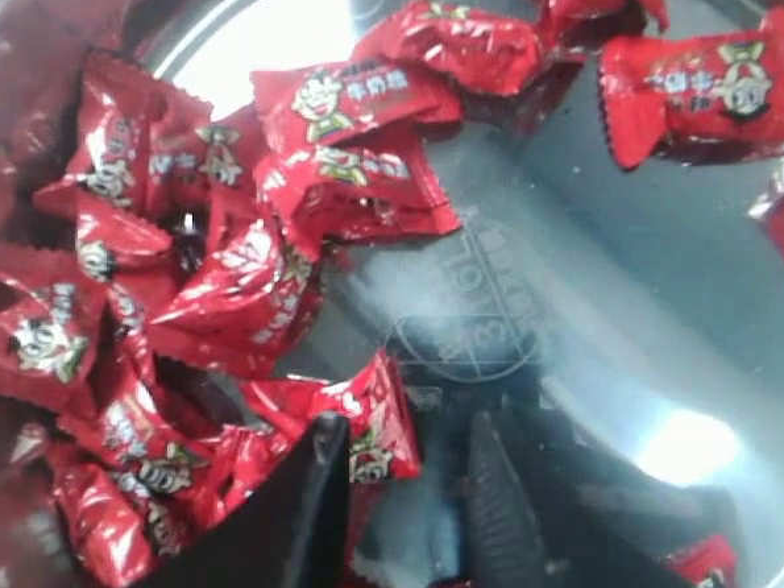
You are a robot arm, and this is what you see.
Q: Estimate the straight-line distance from the gripper tips to the candy at 738,88. Report lengths in mm. Roughly is fine.
A: Estimated at 97 mm.
